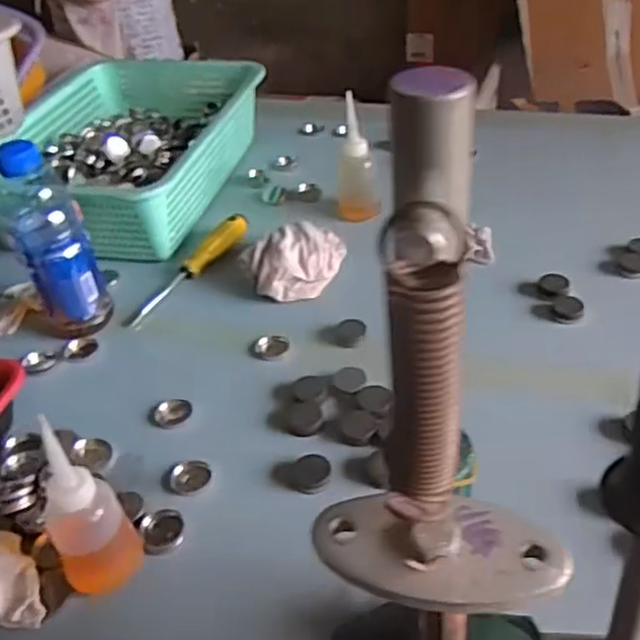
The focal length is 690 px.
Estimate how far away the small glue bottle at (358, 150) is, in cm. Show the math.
Endpoints: (351, 91), (351, 222)
Actual size ~ 16.3 cm
Size in the image = 222 - 91 = 131 px
Depth = focal length * actual size / size in the image = 690 * 16.3 / 131 = 85.9 cm
